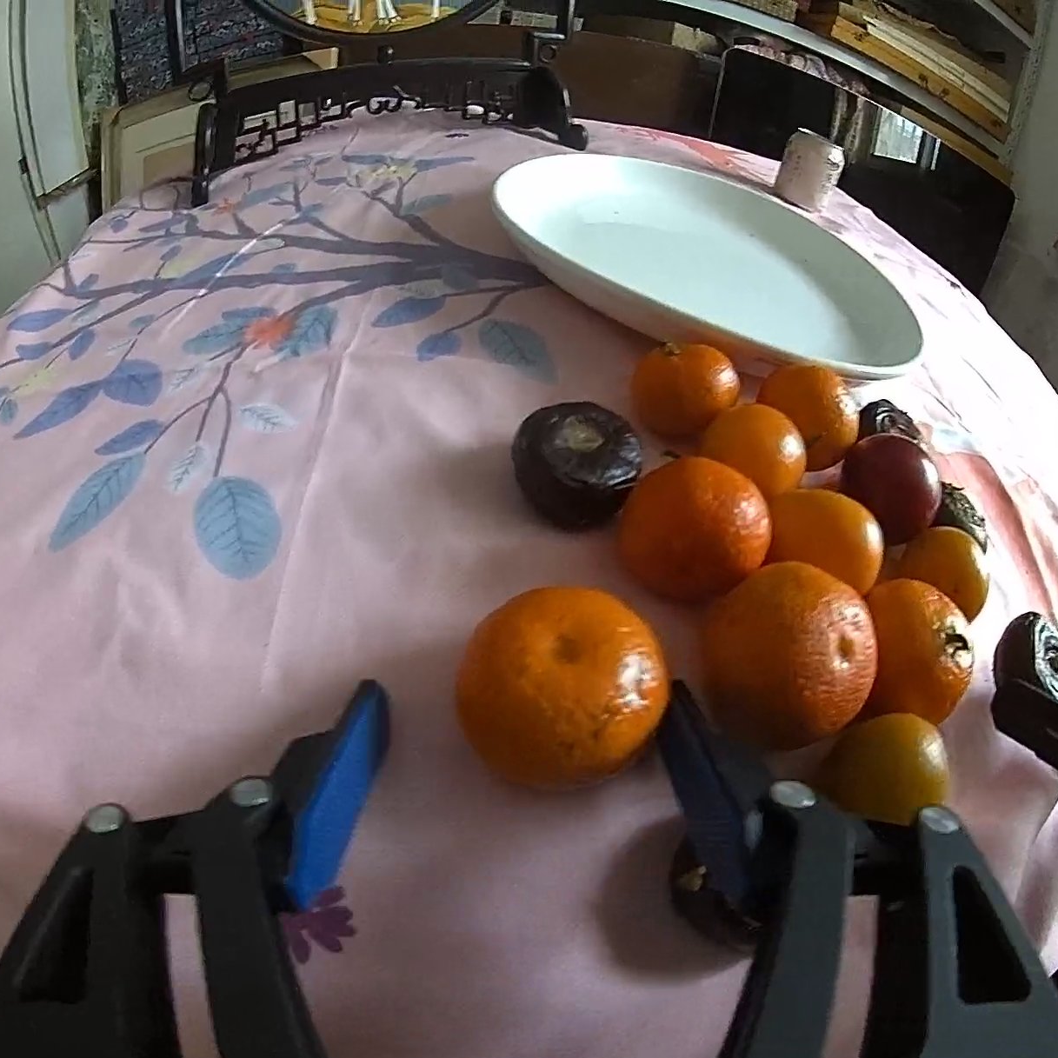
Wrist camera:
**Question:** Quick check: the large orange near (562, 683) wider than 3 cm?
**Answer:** yep

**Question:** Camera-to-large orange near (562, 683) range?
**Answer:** 9.7 cm

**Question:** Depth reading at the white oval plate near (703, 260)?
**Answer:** 26.8 cm

